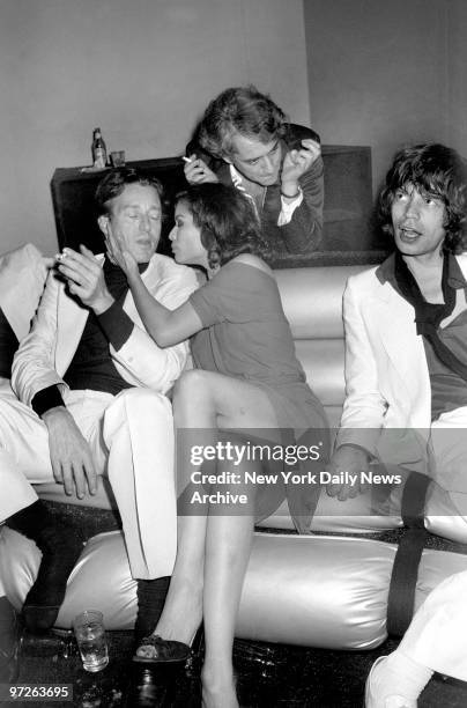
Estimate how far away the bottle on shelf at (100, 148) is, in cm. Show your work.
Edges: (97, 127), (100, 169)
Real size ≈ 19.3 cm
Size in pixels = √((100 − 97)² + (169 − 127)²) = 42 px
Focal length ≈ 710 px
Distance from the camera = focal length × real size / size in pixels = 710 × 19.3 / 42 = 326.3 cm
